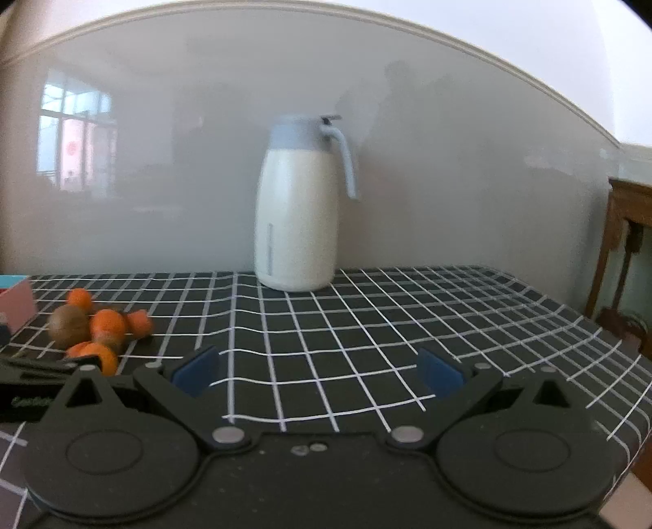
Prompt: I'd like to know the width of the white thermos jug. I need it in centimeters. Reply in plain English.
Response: From the image, the width of the white thermos jug is estimated at 12.0 centimetres.

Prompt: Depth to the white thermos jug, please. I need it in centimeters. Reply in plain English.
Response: The estimated depth of the white thermos jug from the camera is 43.2 centimetres.

